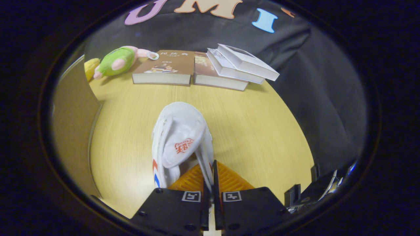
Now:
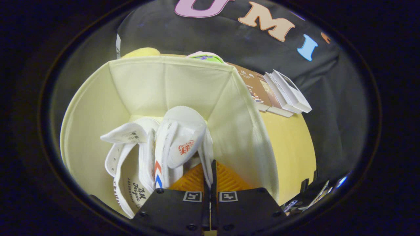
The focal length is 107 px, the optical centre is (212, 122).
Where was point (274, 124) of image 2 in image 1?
[205, 98]
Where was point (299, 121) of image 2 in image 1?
[266, 96]
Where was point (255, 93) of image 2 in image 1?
[170, 66]
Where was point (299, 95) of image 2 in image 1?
[251, 58]
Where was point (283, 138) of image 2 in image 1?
[224, 117]
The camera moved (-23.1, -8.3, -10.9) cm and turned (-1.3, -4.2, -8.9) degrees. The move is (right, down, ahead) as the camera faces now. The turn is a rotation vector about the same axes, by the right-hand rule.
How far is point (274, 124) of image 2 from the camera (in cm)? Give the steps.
In image 1: (205, 98)
Lens distortion: too large to triangulate
Depth by eye: about 37.2 cm
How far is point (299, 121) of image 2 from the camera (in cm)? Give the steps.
In image 1: (266, 96)
Lens distortion: too large to triangulate
Depth by eye: about 45.4 cm
